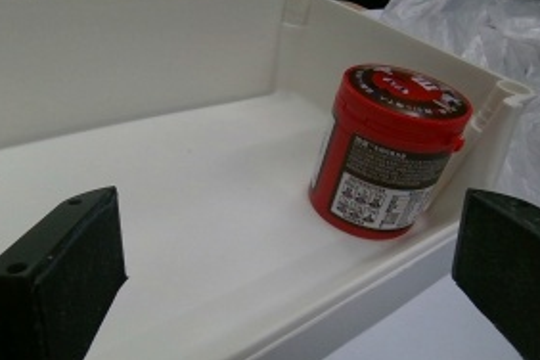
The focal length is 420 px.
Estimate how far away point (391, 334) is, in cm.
18.8
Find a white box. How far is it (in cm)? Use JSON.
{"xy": [27, 98], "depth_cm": 24.2}
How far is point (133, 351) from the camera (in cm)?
16.2
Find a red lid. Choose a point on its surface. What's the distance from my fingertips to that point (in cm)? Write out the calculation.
Where the fingertips would meet: at (284, 210), depth ≈ 11.2 cm
Red lid: at (397, 100), depth ≈ 19.1 cm
Ahead = object depth - fingertip depth = 19.1 - 11.2 = 7.9 cm
Right of the fingertips ≈ 5.9 cm
Down from the fingertips ≈ -4.9 cm
Straight-line distance = sqrt(ahead^2 + right^2 + down^2) = sqrt(7.9^2 + 5.9^2 + (-4.9)^2) = 11.0 cm
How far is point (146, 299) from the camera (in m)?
0.182
